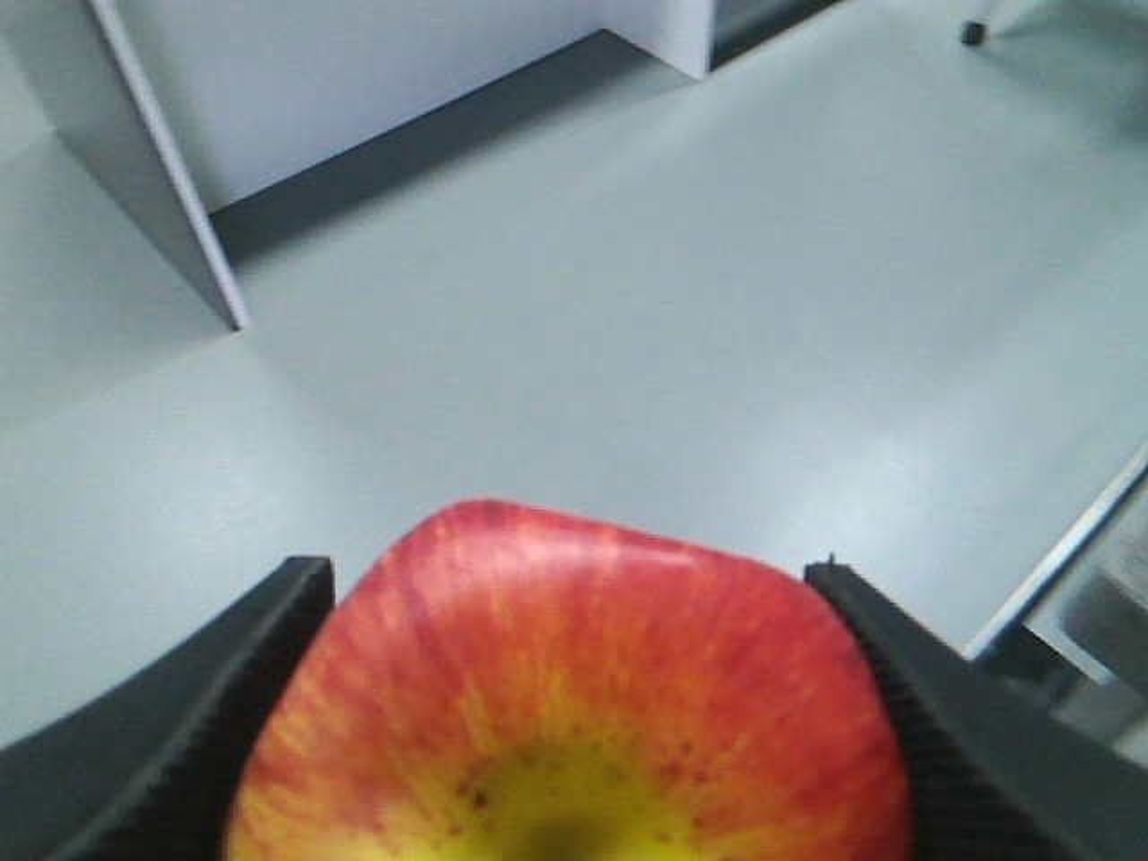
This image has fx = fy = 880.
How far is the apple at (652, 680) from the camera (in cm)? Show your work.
Physical size ≈ 6.5 cm
Endpoints: (293, 680), (872, 680)
Size in the image = 872 − 293 = 579 px
Distance = focal length × physical size ÷ size in the image = 880 × 6.5 ÷ 579 = 9.9 cm
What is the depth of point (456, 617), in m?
0.100
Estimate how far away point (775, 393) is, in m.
1.424
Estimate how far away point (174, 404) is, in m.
1.431
